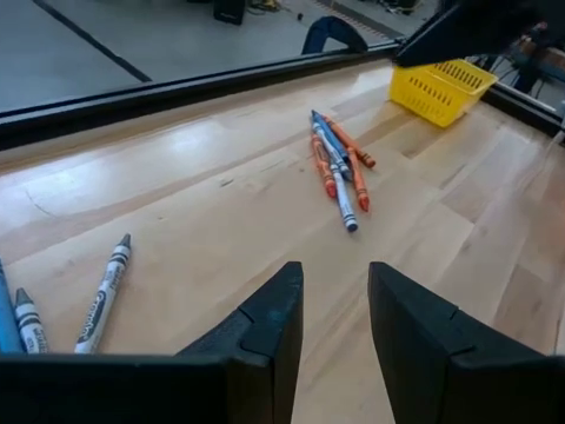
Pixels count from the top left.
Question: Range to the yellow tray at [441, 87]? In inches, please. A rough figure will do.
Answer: 18 in

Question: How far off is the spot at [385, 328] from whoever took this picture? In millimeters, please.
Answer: 86 mm

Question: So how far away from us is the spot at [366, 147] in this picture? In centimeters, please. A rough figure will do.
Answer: 40 cm

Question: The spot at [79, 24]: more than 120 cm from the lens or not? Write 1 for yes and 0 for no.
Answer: 1

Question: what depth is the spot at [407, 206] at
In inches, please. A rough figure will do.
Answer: 13 in

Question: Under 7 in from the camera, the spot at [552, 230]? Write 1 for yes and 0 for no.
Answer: 0

